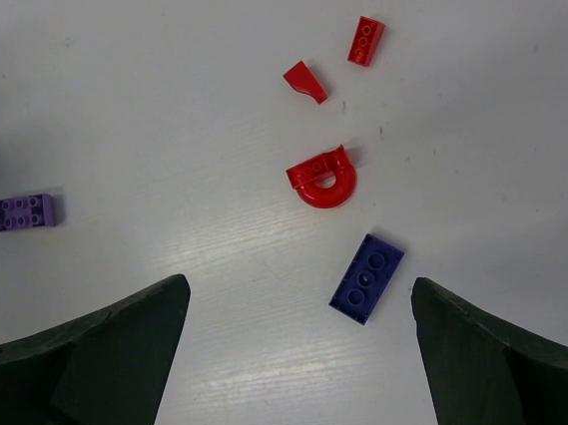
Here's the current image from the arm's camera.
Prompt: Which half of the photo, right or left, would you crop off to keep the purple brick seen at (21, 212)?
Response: right

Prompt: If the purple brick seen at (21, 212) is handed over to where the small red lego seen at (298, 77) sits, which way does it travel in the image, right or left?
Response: right

